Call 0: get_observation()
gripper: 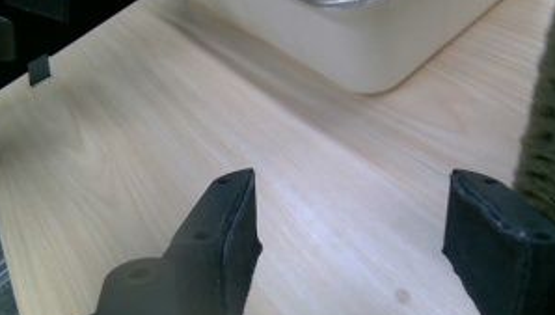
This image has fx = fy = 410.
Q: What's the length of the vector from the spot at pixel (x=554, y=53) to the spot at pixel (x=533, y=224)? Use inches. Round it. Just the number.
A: 2
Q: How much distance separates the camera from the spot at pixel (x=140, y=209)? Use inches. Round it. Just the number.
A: 10
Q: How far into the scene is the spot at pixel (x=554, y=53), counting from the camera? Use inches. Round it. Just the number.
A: 4
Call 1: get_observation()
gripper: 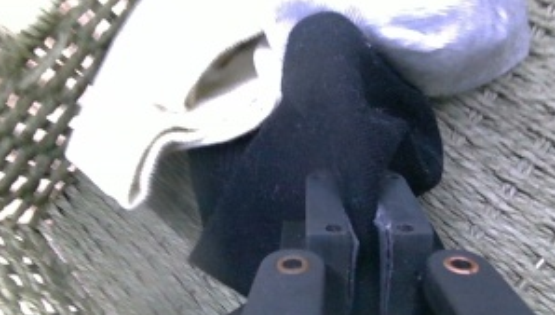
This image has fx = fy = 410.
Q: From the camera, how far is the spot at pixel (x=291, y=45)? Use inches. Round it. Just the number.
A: 4
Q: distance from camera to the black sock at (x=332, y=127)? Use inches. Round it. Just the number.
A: 4
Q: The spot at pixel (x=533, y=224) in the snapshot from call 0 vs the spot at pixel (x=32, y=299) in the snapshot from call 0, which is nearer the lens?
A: spot at pixel (x=533, y=224) in the snapshot from call 0
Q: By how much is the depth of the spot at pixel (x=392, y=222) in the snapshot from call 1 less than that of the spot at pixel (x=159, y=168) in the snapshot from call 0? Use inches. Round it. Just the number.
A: 7
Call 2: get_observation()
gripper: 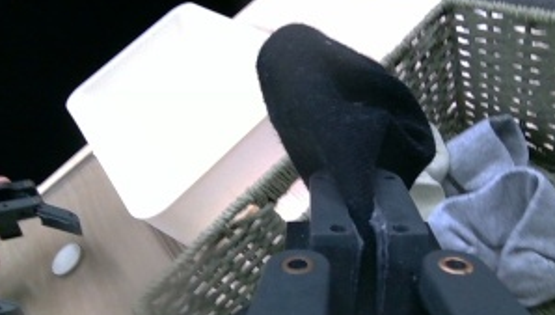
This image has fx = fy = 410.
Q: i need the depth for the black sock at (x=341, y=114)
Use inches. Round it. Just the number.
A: 4
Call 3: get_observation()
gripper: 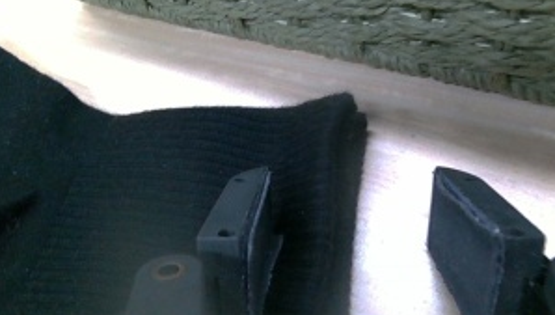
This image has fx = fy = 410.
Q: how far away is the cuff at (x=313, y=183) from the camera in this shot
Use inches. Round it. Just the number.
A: 4
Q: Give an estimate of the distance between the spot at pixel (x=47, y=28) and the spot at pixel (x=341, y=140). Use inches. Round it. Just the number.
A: 7
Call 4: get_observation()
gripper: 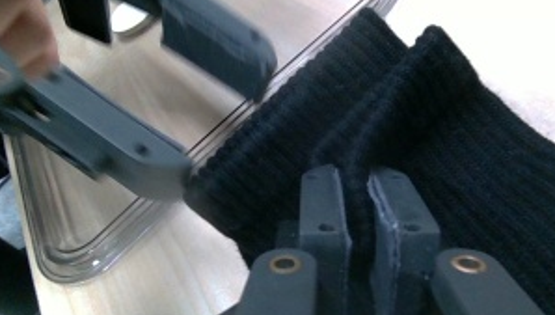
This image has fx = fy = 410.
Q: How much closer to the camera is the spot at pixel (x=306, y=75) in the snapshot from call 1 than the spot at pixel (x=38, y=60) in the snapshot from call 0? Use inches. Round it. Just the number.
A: 13
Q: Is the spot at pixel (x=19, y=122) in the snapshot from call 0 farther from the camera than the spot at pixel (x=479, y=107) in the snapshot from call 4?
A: yes
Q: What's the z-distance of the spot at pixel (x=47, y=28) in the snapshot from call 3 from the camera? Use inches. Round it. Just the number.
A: 9
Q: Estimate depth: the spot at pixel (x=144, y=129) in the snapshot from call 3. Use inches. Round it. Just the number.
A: 6
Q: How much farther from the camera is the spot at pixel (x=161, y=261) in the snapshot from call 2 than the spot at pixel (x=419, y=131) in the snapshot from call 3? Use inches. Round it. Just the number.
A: 10
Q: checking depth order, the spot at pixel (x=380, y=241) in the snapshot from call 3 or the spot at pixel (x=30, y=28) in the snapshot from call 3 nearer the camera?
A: spot at pixel (x=380, y=241) in the snapshot from call 3
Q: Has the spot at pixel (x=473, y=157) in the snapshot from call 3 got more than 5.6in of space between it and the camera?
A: no
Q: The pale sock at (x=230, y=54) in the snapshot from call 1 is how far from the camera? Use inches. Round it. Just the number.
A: 5
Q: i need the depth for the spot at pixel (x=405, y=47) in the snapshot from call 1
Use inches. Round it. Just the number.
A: 4
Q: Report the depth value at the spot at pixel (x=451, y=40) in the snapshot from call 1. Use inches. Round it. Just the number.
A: 4
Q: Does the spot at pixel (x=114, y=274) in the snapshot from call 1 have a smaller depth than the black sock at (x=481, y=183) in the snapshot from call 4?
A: no
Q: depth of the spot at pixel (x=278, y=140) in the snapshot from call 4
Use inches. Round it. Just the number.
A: 4
